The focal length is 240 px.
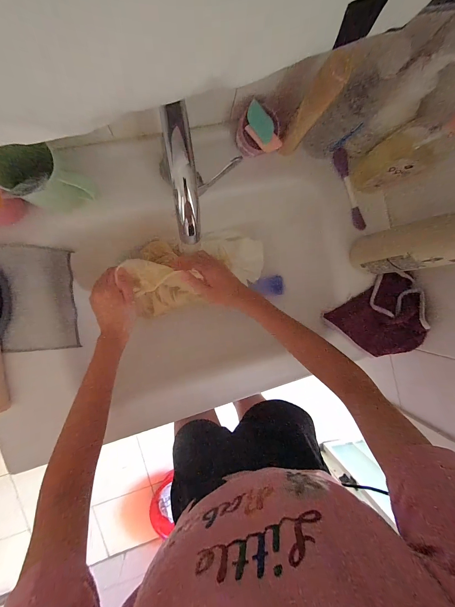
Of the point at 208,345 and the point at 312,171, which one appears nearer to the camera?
the point at 312,171

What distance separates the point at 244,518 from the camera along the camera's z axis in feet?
0.850

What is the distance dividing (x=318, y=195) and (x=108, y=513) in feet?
5.602

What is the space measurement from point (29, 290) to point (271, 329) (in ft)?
1.341

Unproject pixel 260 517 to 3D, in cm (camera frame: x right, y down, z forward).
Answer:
(3.5, 22.6, 25.4)

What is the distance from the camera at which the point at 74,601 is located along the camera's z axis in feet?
0.680

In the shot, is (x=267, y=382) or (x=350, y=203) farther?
(x=267, y=382)

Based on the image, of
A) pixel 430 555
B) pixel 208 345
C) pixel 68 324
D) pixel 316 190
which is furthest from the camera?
pixel 208 345

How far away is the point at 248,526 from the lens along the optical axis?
0.248 metres

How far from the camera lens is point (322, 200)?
482 mm

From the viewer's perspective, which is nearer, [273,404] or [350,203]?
[350,203]

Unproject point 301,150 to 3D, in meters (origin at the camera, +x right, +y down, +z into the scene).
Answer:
(0.146, -0.300, 0.472)

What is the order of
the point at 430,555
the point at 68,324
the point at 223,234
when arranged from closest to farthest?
the point at 430,555 < the point at 68,324 < the point at 223,234

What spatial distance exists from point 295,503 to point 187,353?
1.261ft

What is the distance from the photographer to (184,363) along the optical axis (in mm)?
588

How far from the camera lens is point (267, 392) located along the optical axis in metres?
1.488

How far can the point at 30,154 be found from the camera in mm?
330

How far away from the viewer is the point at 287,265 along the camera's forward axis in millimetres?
560

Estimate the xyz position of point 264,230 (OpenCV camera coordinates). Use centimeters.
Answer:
(8.7, -17.2, 56.8)

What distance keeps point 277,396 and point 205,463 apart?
42.20 inches

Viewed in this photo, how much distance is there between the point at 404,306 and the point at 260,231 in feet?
1.103

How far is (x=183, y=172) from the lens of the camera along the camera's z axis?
20.4 centimetres

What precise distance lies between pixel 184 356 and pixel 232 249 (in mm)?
282
